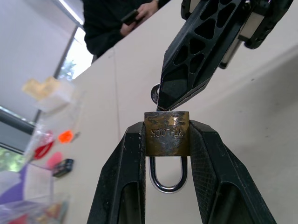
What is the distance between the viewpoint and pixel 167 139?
96mm

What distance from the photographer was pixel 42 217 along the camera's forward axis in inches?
11.39

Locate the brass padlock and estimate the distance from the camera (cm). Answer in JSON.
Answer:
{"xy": [166, 133], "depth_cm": 9.6}

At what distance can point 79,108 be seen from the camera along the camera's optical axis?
20.10 inches

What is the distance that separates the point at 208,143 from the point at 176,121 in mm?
28

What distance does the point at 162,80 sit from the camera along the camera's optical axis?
106mm

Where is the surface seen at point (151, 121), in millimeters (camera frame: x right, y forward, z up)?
(2, 98, -5)

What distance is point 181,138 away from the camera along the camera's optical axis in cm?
9.6

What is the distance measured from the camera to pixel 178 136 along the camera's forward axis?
0.096 m

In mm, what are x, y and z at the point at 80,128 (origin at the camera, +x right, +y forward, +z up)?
(-169, 448, -37)

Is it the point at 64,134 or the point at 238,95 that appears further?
the point at 64,134

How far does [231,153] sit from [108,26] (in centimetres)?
95.2

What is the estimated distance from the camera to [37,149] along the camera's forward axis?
497mm

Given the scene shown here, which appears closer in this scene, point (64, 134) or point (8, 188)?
point (8, 188)

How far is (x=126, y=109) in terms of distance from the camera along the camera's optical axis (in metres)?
0.382

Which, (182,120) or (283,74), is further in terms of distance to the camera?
(283,74)

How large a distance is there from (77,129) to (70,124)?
1.82 inches
